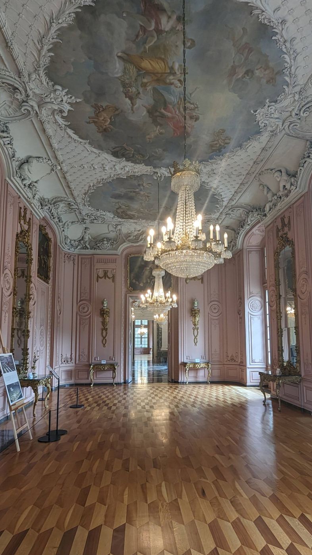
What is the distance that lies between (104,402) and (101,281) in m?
4.75

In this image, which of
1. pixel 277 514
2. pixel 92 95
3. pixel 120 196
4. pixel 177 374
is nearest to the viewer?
pixel 277 514

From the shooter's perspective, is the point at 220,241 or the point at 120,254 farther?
the point at 120,254

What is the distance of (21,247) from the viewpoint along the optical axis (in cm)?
700

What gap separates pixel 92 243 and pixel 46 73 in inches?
269

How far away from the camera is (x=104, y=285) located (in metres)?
11.5

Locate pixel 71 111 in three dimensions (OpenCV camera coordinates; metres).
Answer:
(-1.38, -2.70, 5.78)

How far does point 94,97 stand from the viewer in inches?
215

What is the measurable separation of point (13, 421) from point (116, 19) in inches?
200

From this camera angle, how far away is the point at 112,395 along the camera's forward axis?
28.4 feet

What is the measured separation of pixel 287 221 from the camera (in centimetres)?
731

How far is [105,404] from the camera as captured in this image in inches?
290

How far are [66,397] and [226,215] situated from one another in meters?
6.72

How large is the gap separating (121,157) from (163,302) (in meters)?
4.40

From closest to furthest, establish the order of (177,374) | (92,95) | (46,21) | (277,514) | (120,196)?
1. (277,514)
2. (46,21)
3. (92,95)
4. (120,196)
5. (177,374)

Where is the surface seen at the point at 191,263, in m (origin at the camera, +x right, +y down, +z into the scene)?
(0.51, -0.18, 4.74)

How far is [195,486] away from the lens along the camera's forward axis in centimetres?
305

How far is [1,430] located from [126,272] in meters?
7.05

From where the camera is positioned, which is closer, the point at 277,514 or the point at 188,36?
the point at 277,514

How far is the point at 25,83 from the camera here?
5.01 metres

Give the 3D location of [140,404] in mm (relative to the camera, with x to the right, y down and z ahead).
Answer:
(-331, 2891, 7350)

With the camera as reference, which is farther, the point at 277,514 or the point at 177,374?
the point at 177,374

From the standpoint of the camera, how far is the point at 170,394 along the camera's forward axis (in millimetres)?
8639
